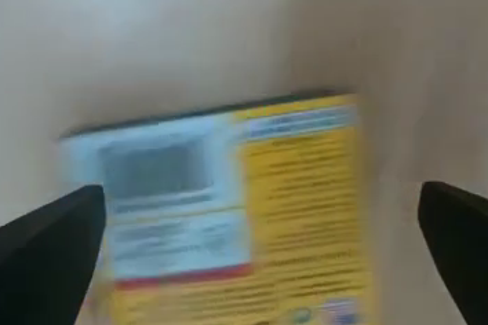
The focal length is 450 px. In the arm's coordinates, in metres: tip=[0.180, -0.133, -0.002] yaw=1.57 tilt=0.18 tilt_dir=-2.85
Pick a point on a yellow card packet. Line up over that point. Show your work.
Yellow card packet: at (239, 223)
Going straight down, the gripper lands at: (268, 200)
Gap right in the image ≈ -0.007 m
Gap up in the image ≈ -0.006 m
Image right, in the arm's axes = (cos(yaw), sin(yaw)) = (cos(1.57), sin(1.57)) = (0.001, 1.000)
Image up, in the arm's axes = (-sin(yaw), cos(yaw)) = (-1.000, 0.001)
Move = gap right × image right + gap up × image up = -0.007 × (0.001, 1.000) + (-0.006) × (-1.000, 0.001) = (0.006, -0.007) m
Target = tip + move = (0.180, -0.133) + (0.006, -0.007) = (0.186, -0.140) m
Length of the move = √(0.006² + (-0.007)²) = 0.009 m
Lined up before moving (within 0.02 m)? 0.009 < 0.02, so yes
